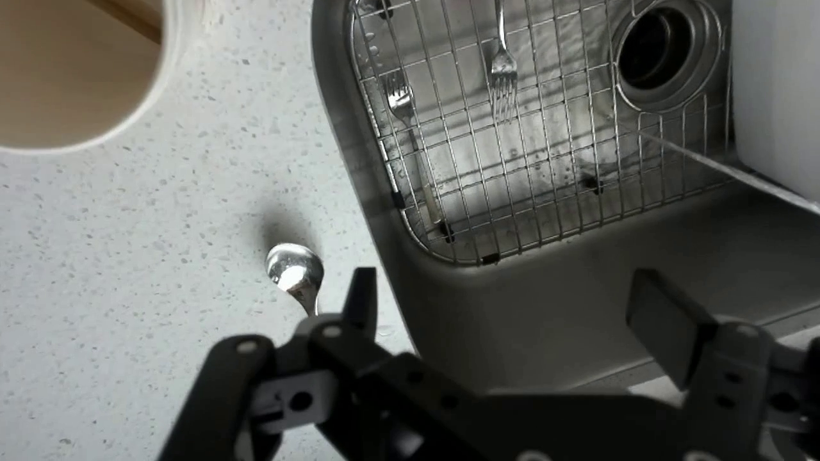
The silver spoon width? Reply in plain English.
roughly 0.039 m
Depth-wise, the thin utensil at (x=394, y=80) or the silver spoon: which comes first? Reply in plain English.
The silver spoon is nearer.
